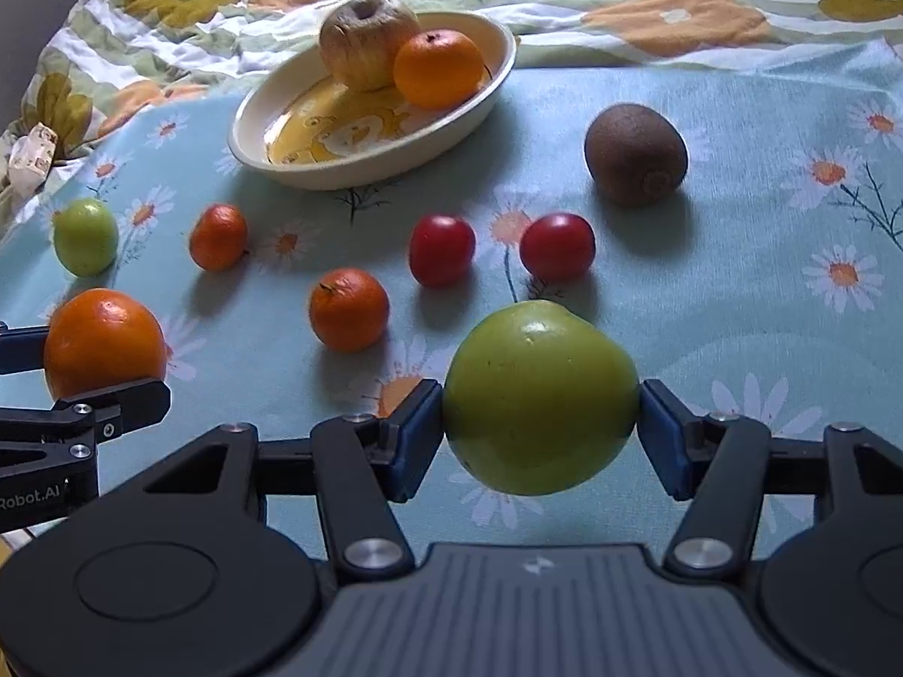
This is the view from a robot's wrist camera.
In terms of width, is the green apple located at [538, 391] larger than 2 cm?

yes

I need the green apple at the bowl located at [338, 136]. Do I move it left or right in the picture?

left

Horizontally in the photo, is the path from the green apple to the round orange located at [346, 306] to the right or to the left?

left

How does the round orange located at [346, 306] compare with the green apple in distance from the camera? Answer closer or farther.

farther

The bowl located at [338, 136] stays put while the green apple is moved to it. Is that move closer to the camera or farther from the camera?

farther

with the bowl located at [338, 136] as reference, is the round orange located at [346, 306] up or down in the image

down

